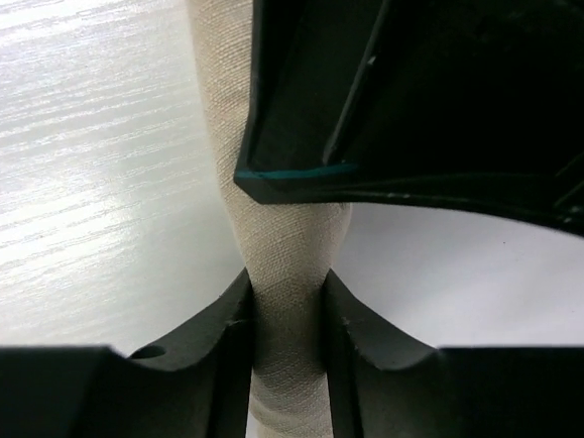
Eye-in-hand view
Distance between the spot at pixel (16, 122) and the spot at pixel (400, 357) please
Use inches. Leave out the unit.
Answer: 5.2
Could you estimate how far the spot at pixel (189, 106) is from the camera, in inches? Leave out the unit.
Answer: 5.4
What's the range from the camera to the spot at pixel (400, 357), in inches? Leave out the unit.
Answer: 2.7
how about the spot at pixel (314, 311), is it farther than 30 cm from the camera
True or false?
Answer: False
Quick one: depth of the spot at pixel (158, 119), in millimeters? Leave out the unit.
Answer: 135
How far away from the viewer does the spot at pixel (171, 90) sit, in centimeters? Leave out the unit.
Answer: 13.4
